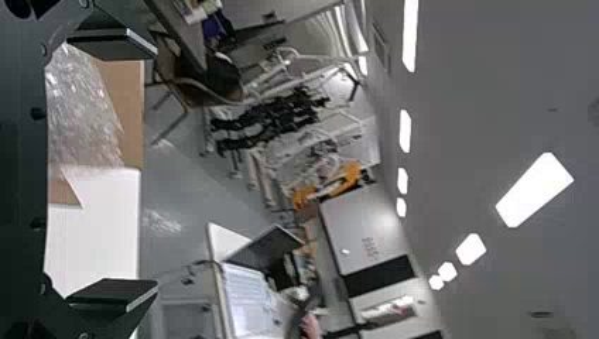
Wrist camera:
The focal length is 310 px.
sensor-to-spot at pixel [115, 92] distance: 2.2 feet
the spot at pixel [481, 50] distance from the spot at pixel [61, 283]: 10.3 feet
nearest to cam (the spot at pixel [61, 283]|the spot at pixel [187, 102]): The spot at pixel [61, 283]
the spot at pixel [553, 117] distance from viewpoint: 6.9 feet
distance between the spot at pixel [553, 117] and the spot at pixel [115, 92]: 8.5 feet
sensor-to-spot at pixel [481, 50] distance: 8.7 feet
